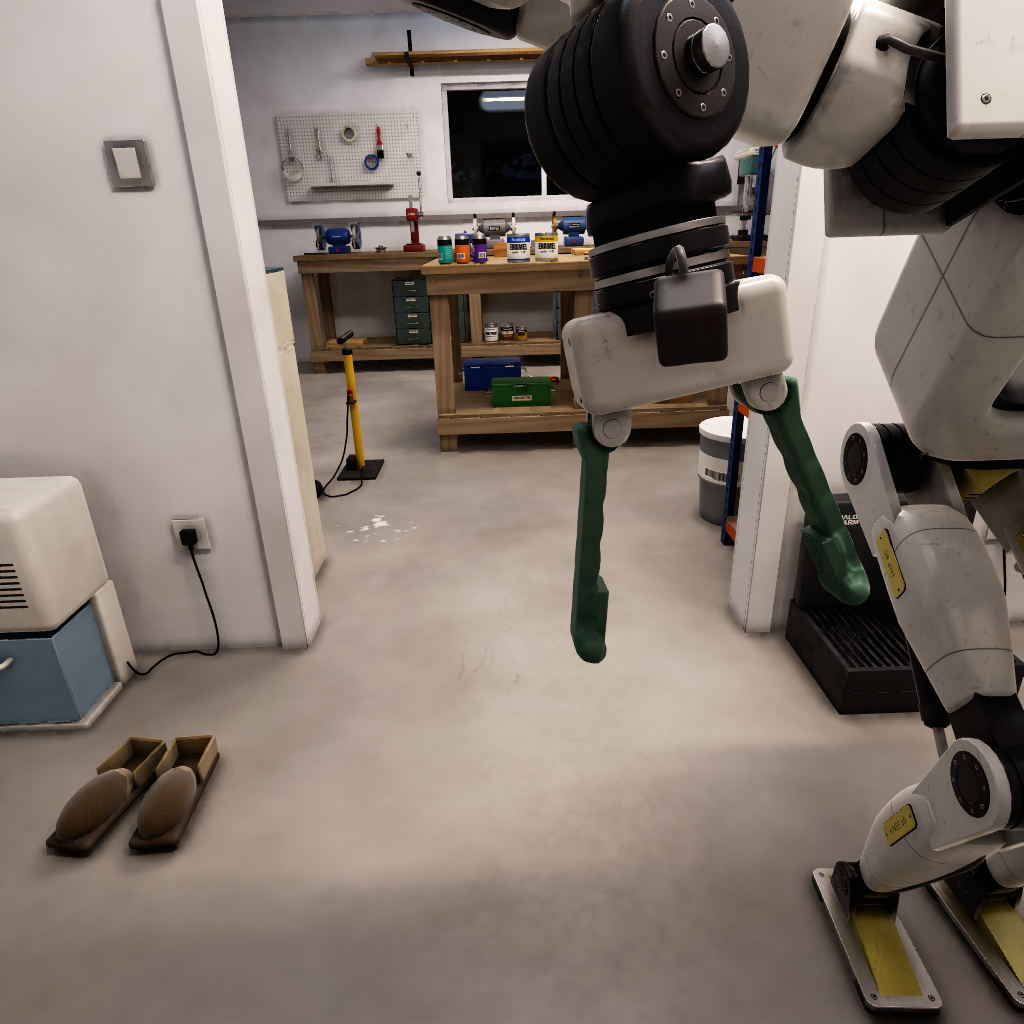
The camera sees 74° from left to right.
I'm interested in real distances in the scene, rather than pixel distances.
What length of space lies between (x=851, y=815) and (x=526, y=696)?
0.717 m

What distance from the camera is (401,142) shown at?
538.7 cm

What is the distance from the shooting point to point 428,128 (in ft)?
17.631

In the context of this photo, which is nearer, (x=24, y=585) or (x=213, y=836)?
(x=213, y=836)

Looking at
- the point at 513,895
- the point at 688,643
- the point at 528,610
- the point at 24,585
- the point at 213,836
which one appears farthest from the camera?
the point at 528,610

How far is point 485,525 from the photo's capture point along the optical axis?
8.509 ft

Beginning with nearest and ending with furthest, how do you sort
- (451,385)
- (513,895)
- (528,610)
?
(513,895) < (528,610) < (451,385)

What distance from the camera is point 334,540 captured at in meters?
2.507

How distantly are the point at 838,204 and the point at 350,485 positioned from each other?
2.646m

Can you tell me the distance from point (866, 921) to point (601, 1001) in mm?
426

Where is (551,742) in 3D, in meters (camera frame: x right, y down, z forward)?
(0.087, 0.508, 1.492)

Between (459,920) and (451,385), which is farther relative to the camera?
(451,385)

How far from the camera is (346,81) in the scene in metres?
5.241

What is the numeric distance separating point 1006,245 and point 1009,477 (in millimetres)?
456

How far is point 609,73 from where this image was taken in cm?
25.9

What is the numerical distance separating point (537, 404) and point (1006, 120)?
3053 millimetres

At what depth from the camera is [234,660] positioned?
1816mm

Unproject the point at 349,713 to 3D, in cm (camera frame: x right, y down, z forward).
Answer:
(-38.4, 47.6, 160.2)

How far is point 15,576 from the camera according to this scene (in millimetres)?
1415

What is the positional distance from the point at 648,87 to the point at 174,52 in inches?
58.15

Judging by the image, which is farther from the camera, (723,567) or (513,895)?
(723,567)

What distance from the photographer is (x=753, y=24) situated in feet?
1.550

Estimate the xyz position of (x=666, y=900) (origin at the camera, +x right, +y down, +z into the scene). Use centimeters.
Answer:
(25.9, 65.1, 113.6)
